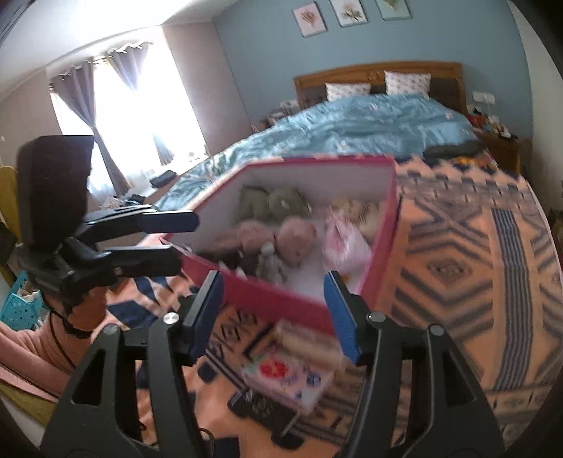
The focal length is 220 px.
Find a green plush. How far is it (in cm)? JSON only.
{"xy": [286, 202], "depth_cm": 36.8}
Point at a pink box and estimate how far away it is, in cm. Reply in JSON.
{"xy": [323, 178], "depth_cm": 35.3}
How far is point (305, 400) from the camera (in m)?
0.133
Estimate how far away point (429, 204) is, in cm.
31.0
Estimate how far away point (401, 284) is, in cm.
23.0
